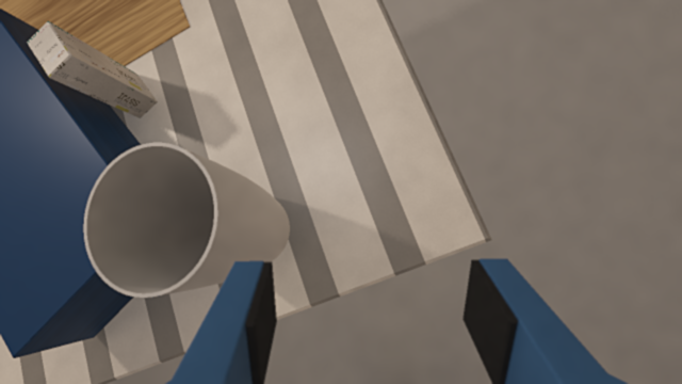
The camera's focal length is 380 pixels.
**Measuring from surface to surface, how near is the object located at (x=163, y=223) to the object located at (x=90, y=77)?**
98 millimeters

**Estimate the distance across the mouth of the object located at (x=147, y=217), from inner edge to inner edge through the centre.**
62 millimeters

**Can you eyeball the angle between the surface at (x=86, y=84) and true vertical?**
0 deg

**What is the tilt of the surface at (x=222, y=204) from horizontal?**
89 deg

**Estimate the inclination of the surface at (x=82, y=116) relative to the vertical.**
0 deg

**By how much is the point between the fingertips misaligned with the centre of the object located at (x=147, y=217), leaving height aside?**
100 millimeters

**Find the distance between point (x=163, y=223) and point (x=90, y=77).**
110 millimeters

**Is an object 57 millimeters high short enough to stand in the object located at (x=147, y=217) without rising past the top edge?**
yes

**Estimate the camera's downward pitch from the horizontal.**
74 deg

